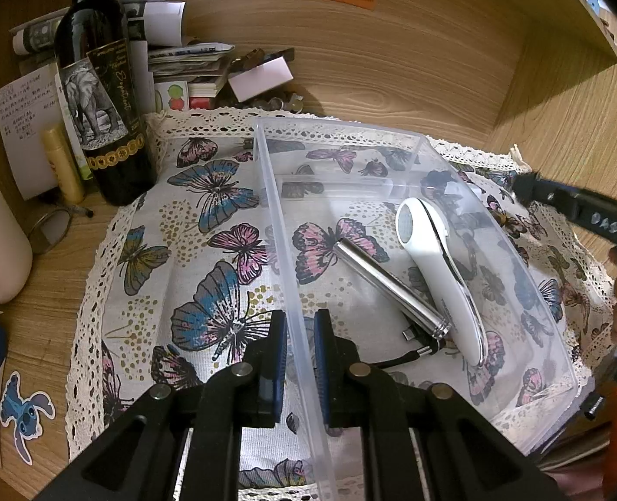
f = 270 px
I want to know how far the silver metal tube near <388, 287> is from the camera. (in metres)
Answer: 0.18 m or so.
Check which of the wine bottle near <101, 96> and pixel <94, 250> is farther from the camera.
Answer: That would be pixel <94, 250>.
is the camera less than 0.3 m away from pixel <519, 315>
Answer: Yep.
Which of these two is further from the camera: pixel <131, 124>, pixel <179, 119>?
Answer: Pixel <179, 119>, by depth.
